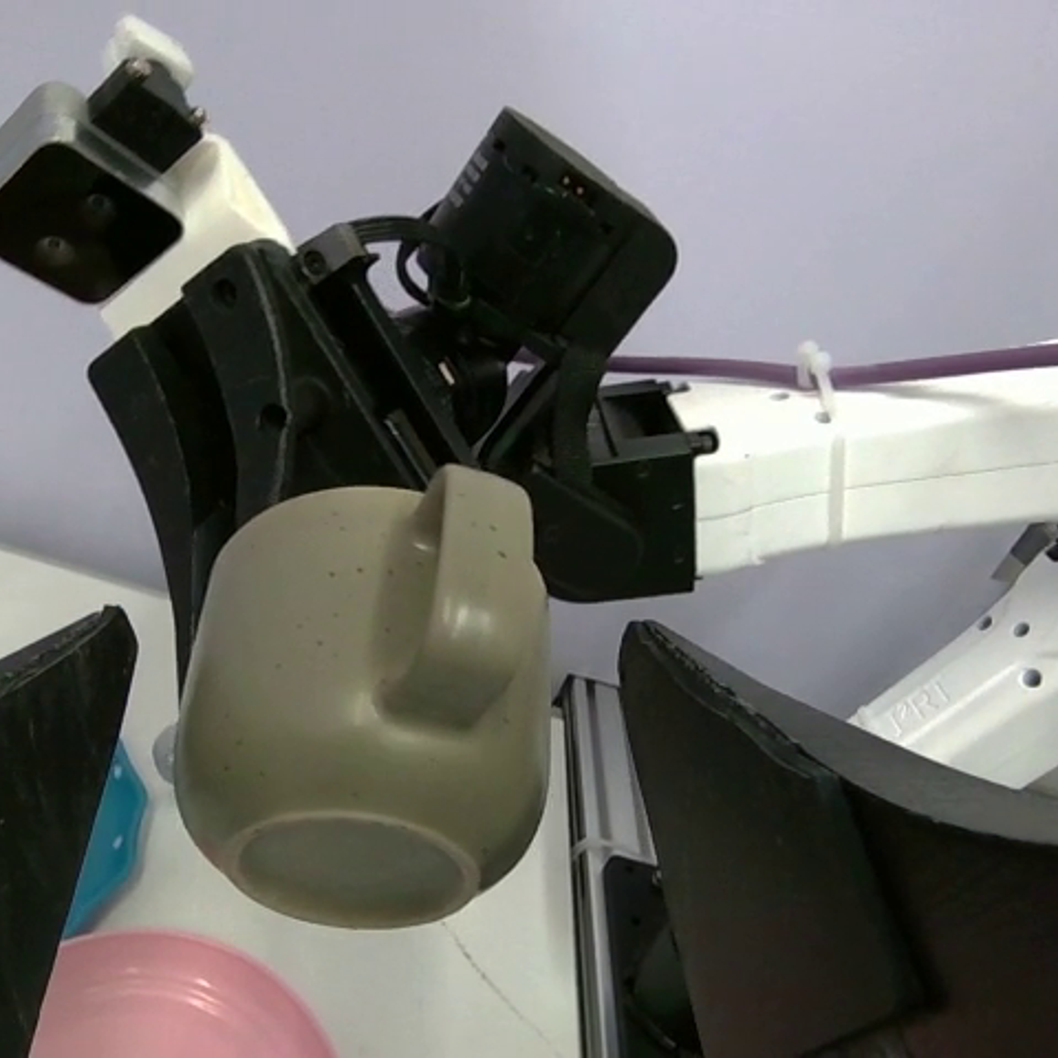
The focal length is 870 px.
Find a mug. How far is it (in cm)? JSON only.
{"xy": [362, 737], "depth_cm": 11.6}
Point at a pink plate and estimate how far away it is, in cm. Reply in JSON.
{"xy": [153, 992], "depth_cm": 42.1}
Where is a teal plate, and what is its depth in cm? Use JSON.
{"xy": [113, 847], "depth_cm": 48.1}
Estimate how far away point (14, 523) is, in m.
0.735
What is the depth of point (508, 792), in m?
0.123
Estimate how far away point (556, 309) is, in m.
0.254
